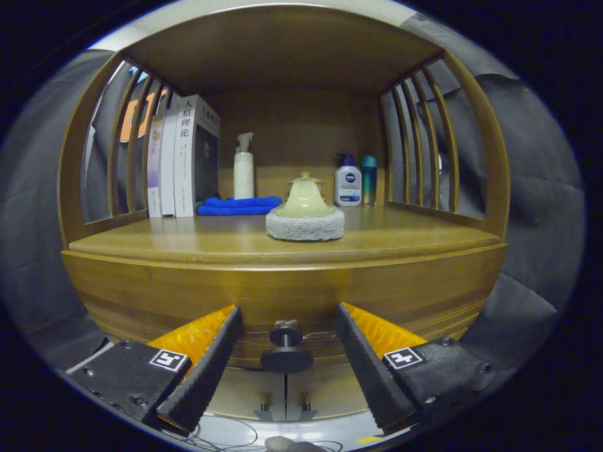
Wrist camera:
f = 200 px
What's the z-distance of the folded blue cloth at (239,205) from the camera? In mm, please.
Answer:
319
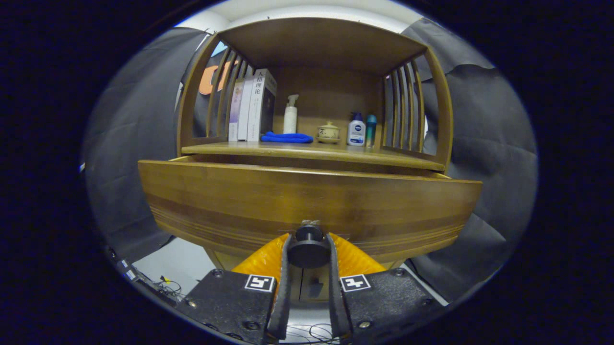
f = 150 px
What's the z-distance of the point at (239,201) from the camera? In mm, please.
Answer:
133
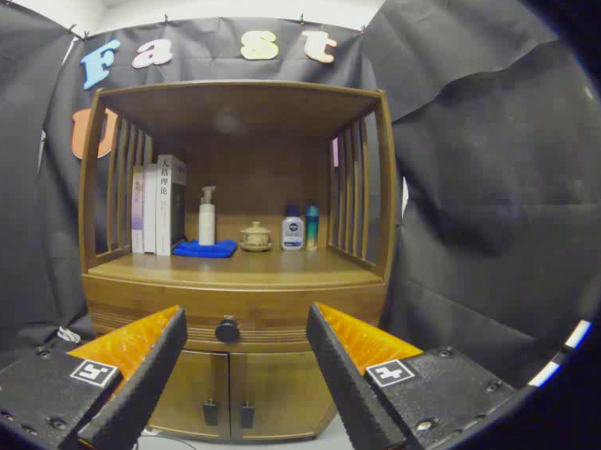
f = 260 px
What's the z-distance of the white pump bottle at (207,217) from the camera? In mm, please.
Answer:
642
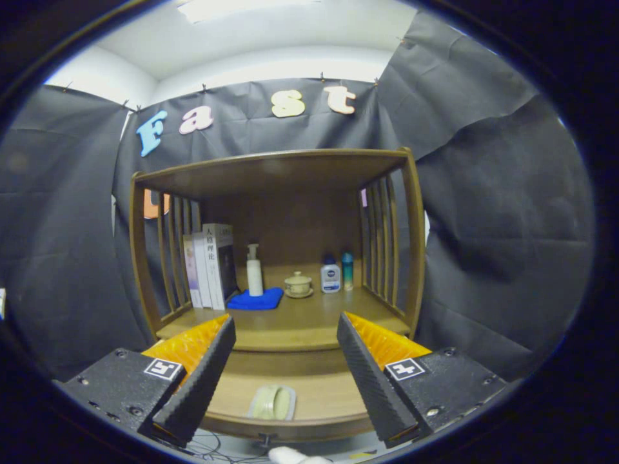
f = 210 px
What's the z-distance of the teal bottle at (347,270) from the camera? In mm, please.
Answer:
633
